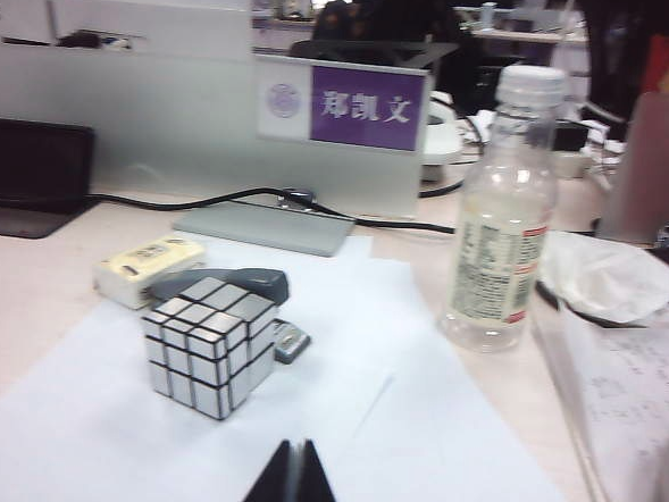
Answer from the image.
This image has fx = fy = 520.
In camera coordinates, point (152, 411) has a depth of 32.4 cm.
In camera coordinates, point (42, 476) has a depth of 28.0 cm.
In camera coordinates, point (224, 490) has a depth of 27.7 cm.
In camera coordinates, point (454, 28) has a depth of 309.1 cm.
